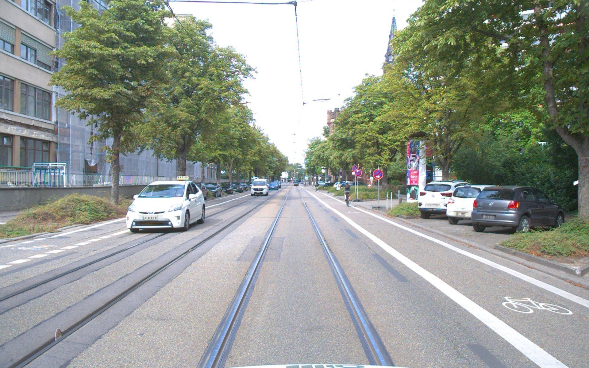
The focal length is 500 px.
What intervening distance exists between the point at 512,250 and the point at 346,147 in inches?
2369

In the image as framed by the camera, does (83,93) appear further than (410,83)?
No

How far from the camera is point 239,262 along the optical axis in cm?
931

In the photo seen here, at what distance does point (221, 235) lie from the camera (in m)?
13.9

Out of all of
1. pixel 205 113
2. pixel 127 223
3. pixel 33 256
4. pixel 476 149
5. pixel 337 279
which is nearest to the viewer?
pixel 337 279

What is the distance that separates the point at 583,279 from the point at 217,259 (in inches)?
252

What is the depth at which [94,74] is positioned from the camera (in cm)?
2107

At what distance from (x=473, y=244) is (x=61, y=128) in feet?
136

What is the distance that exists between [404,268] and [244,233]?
21.4ft

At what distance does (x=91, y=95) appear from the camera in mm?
21255

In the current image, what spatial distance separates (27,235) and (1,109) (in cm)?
3306

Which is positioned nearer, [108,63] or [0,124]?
[108,63]

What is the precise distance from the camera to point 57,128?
4540 centimetres

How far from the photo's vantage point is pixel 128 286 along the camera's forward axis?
282 inches

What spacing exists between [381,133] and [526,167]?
71.1 feet

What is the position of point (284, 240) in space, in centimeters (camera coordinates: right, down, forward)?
(-38, 149, 1301)

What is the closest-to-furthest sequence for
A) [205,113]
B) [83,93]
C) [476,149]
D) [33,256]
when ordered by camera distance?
[33,256], [83,93], [476,149], [205,113]

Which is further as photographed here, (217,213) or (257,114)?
(257,114)

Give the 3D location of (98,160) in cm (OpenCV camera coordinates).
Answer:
(-2057, -202, 5060)

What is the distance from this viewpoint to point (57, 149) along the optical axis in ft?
146

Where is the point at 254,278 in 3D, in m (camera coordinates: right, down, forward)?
(-0.71, 1.47, 7.82)

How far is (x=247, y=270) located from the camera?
850cm

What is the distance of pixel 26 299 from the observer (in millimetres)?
6363
